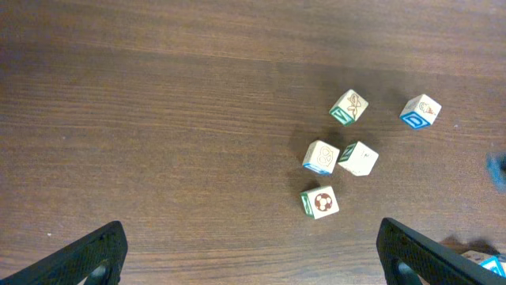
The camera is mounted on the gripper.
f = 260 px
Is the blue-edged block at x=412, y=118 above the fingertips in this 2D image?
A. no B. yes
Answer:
B. yes
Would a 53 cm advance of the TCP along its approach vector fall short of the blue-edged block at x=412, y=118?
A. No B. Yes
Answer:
A. No
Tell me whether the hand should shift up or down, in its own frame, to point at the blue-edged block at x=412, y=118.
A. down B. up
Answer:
A. down
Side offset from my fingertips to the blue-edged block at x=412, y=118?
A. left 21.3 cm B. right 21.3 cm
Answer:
B. right 21.3 cm
